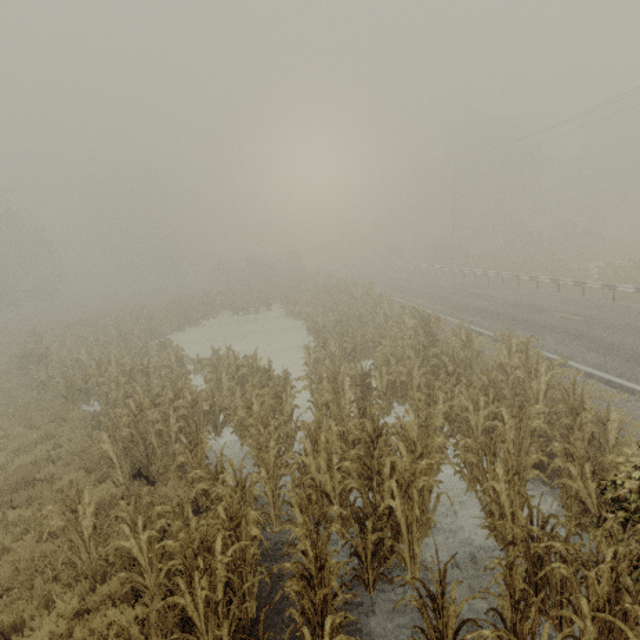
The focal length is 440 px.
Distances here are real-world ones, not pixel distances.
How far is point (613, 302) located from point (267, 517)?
19255 mm

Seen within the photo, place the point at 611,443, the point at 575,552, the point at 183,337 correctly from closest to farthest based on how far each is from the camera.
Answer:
1. the point at 575,552
2. the point at 611,443
3. the point at 183,337

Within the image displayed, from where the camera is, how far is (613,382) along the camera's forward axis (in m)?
10.6

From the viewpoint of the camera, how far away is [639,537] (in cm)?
437

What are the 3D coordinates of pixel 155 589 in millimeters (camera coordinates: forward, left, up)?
(5932, 2116, -3534)

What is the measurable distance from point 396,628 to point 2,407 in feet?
53.4

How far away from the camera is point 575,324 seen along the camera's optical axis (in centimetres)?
1601

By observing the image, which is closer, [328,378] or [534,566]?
[534,566]

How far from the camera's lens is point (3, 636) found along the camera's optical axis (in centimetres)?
632

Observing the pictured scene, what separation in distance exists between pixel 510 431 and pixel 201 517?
5.58 m

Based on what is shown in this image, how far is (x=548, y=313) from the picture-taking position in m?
18.4

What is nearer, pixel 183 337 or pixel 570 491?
pixel 570 491

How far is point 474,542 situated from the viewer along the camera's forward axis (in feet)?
21.5

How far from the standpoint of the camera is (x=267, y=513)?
7.53m

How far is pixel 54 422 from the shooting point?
48.6 feet

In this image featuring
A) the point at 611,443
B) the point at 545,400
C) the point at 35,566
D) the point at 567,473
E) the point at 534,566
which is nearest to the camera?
the point at 534,566

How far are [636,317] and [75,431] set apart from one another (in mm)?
19506

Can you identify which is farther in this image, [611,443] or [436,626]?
[611,443]

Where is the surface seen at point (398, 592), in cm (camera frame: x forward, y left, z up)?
(587, -110, -375)

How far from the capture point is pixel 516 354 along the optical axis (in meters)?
10.1
